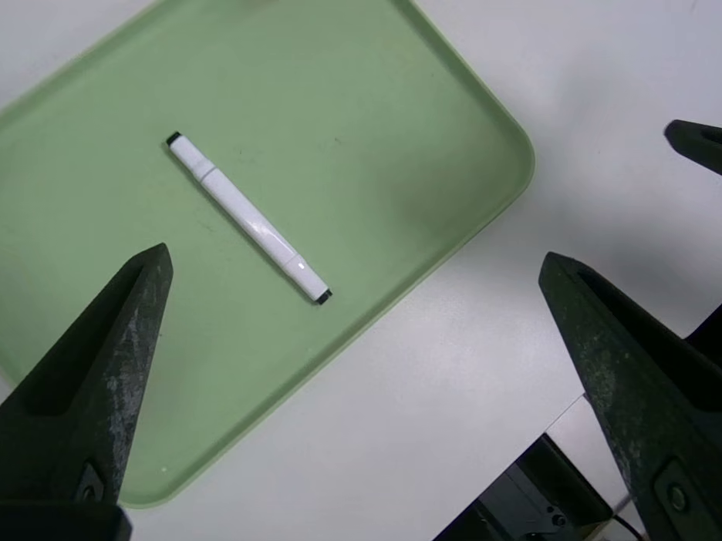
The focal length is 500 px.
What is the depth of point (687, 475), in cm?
7.2
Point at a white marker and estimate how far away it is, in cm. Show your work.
Pixel: (211, 178)
Endpoints: (172, 135), (326, 301)
Size in pixels = √((326 - 172)² + (301 - 135)²) = 226 px
Actual size ≈ 15.1 cm
Depth = focal length · actual size / size in pixels = 500 · 15.1 / 226 = 33.4 cm
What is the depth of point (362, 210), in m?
0.355
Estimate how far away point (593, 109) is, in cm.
38.1
